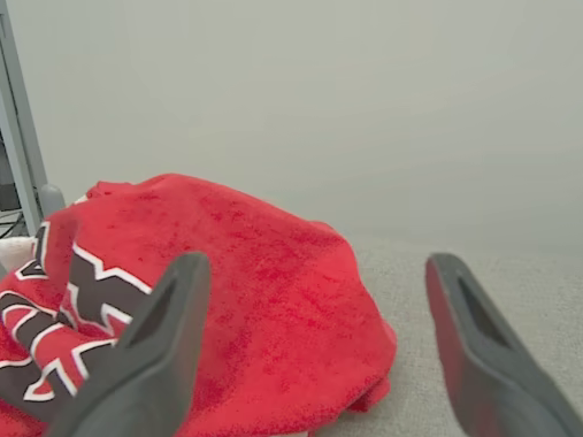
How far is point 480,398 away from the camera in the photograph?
76mm

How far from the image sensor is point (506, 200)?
26.88 inches

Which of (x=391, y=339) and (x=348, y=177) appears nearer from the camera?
(x=391, y=339)

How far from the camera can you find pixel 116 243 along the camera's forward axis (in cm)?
21.8

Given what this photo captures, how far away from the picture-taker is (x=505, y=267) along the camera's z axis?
399mm

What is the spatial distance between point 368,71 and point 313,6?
0.10 meters

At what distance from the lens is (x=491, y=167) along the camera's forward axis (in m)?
0.67

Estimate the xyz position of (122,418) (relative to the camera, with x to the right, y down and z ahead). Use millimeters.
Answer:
(-21, 26, 73)

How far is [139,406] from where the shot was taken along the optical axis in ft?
0.25

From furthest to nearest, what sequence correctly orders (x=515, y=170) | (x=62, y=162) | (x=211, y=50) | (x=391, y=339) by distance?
(x=62, y=162) > (x=211, y=50) > (x=515, y=170) > (x=391, y=339)

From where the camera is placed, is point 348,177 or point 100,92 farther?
point 100,92

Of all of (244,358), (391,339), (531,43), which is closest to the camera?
(244,358)

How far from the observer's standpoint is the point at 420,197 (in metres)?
0.72

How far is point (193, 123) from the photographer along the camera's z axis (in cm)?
79.4

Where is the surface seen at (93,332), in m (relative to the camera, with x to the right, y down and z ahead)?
(-0.074, 0.043, 0.216)

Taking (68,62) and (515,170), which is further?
(68,62)

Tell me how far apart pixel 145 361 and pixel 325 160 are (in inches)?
26.65

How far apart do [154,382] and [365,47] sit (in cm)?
64.1

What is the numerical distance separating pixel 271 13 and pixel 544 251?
0.45 metres

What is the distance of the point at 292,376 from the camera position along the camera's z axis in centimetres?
24.1

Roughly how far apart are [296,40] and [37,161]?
49.0cm

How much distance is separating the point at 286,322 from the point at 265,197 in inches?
21.54

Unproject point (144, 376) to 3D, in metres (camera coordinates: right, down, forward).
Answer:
(-0.020, 0.022, 0.078)
